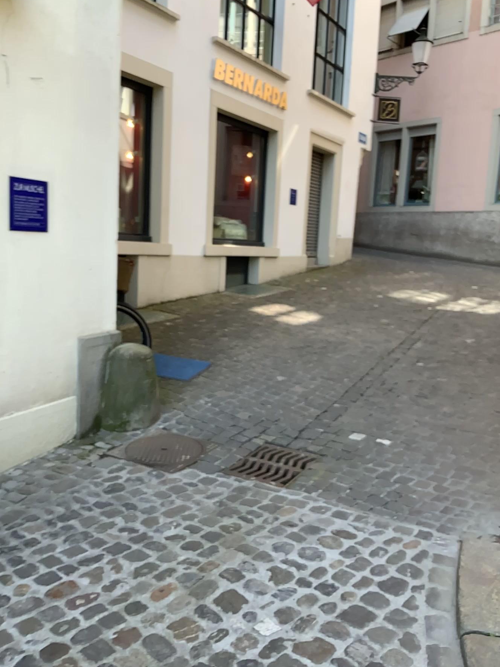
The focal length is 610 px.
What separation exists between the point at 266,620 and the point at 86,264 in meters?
2.42

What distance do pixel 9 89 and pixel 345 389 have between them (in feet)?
10.3

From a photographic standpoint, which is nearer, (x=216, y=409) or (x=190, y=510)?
(x=190, y=510)

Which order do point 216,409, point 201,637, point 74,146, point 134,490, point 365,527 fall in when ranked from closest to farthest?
point 201,637 < point 365,527 < point 134,490 < point 74,146 < point 216,409

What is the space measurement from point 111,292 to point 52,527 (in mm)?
1703

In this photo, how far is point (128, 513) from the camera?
2.89 meters

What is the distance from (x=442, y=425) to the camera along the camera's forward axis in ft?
13.2

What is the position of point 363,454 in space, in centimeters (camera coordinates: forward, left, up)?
(363, -67, -72)

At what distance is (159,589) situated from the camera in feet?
7.50

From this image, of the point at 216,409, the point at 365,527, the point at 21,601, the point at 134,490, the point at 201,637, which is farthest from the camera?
the point at 216,409

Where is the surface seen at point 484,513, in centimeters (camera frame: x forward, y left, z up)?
(288, -111, -85)

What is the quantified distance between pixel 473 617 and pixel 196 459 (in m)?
1.88

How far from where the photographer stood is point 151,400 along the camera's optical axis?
14.2 ft

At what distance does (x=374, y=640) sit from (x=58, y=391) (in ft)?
7.74

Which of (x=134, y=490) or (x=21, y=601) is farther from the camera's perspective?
(x=134, y=490)

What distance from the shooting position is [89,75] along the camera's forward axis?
11.7ft

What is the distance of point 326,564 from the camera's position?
8.10 ft

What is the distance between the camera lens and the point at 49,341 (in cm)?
354

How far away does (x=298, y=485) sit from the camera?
10.8 ft

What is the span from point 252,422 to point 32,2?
2784 mm

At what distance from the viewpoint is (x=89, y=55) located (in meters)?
3.56

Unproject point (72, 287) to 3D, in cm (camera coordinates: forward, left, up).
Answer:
(366, 108, 28)
